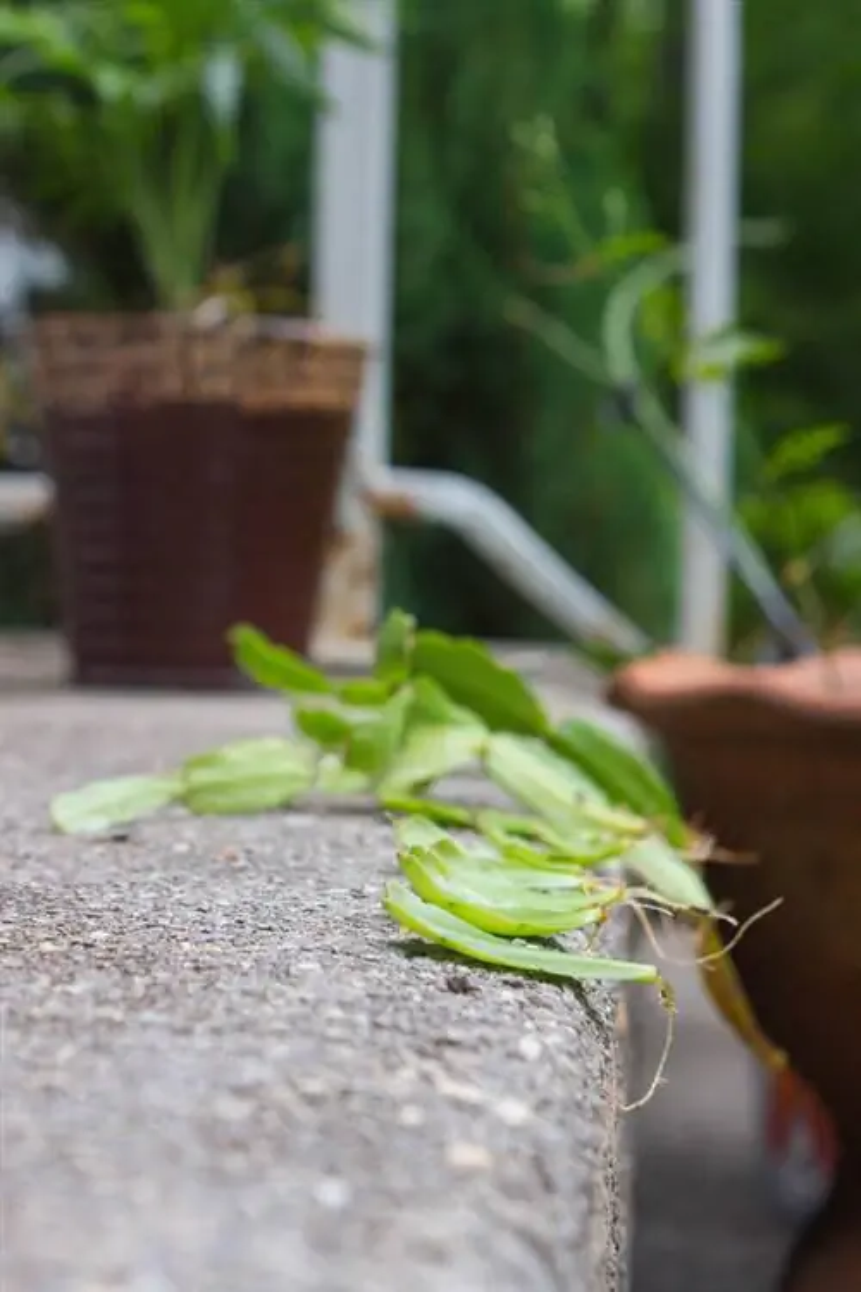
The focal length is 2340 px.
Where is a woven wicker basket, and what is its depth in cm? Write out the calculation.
Pixel: (188, 483)
Edge pixels: (157, 683), (219, 324)
Apparent size = √((219 − 157)² + (683 − 324)²) = 364 px
Physical size ≈ 13.2 cm
Distance from the camera = focal length × physical size ÷ apparent size = 2340 × 13.2 ÷ 364 = 84.9 cm
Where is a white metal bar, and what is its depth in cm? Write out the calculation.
Pixel: (505, 550)
Edge pixels: (377, 471), (646, 646)
Apparent size = √((646 − 377)² + (646 − 471)²) = 321 px
Physical size ≈ 13.7 cm
Distance from the camera = focal length × physical size ÷ apparent size = 2340 × 13.7 ÷ 321 = 99.9 cm
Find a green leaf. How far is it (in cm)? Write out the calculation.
Pixel: (501, 946)
Edge pixels: (384, 905), (656, 981)
Apparent size = √((656 − 384)² + (981 − 905)²) = 282 px
Physical size ≈ 5.6 cm
Distance from the camera = focal length × physical size ÷ apparent size = 2340 × 5.6 ÷ 282 = 46.5 cm
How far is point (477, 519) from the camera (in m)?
0.979
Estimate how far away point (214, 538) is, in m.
0.847
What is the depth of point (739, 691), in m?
0.714
